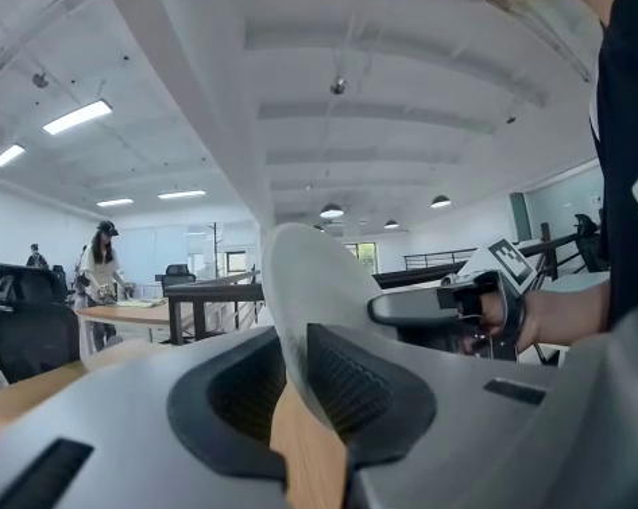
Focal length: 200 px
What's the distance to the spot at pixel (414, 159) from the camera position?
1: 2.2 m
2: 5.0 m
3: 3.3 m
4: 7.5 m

2: 5.0 m

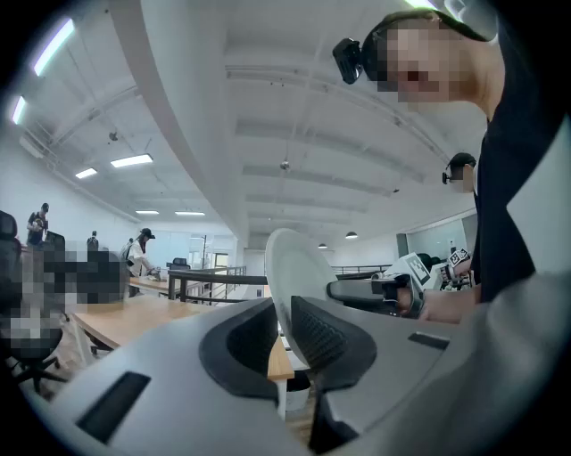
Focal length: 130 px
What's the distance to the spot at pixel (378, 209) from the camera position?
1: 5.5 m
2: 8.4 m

1: 5.5 m

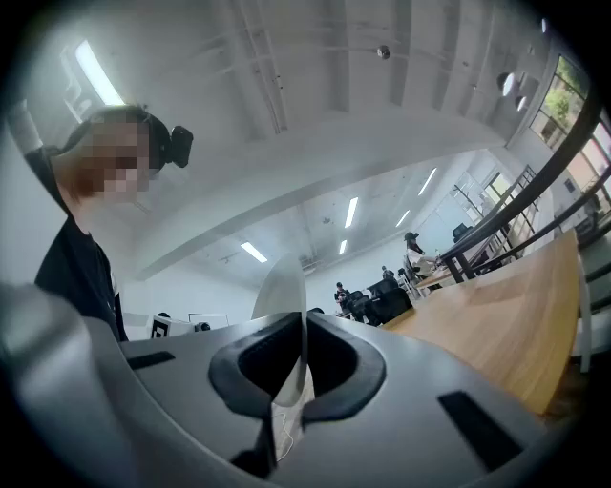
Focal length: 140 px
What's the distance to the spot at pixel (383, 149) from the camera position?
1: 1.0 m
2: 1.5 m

2: 1.5 m

